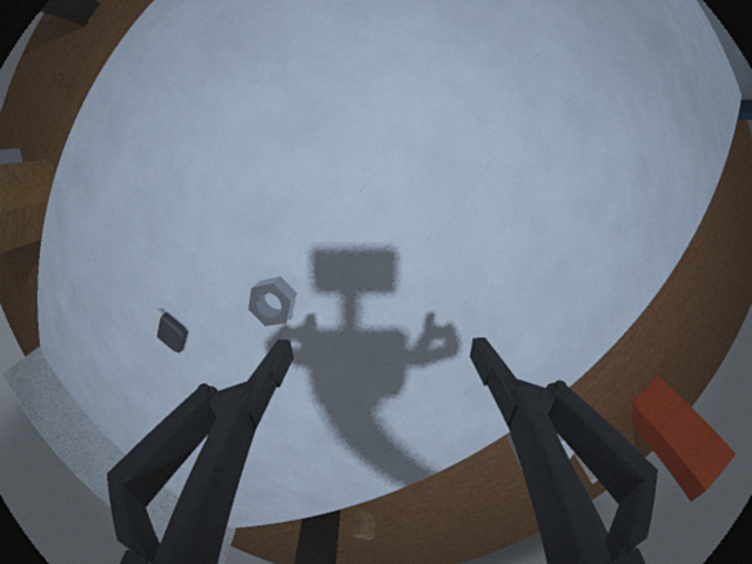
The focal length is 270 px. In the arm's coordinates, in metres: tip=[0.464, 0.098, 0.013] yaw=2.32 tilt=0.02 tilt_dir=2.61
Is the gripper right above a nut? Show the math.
Nut: at (264, 308)
Where the gripper would land: (379, 287)
Gap right in the image: about -0.089 m
Gap up in the image: about -0.014 m
Image right, in the arm's axes = (cos(yaw), sin(yaw)) = (cos(2.32), sin(2.32)) = (-0.681, 0.732)
Image up, in the arm's axes = (-sin(yaw), cos(yaw)) = (-0.732, -0.681)
Move = gap right * image right + gap up * image up = -0.089 * (-0.681, 0.732) + (-0.014) * (-0.732, -0.681) = (0.071, -0.056) m
Goal = tip + move = (0.464, 0.098) + (0.071, -0.056) = (0.535, 0.042) m
Distance to move = sqrt(0.071^2 + (-0.056)^2) = 0.090 m
Lined up (within 0.02 m)? 0.090 >= 0.02, so no
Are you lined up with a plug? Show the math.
Plug: at (169, 330)
Where the gripper would land: (379, 287)
Gap right in the image: about -0.200 m
Gap up in the image: about -0.038 m
Image right, in the arm's axes = (cos(yaw), sin(yaw)) = (cos(2.32), sin(2.32)) = (-0.681, 0.732)
Image up, in the arm's axes = (-sin(yaw), cos(yaw)) = (-0.732, -0.681)
Move = gap right * image right + gap up * image up = -0.200 * (-0.681, 0.732) + (-0.038) * (-0.732, -0.681) = (0.164, -0.121) m
Goal = tip + move = (0.464, 0.098) + (0.164, -0.121) = (0.628, -0.023) m
Distance to move = sqrt(0.164^2 + (-0.121)^2) = 0.204 m
Lined up (within 0.02 m)? 0.204 >= 0.02, so no
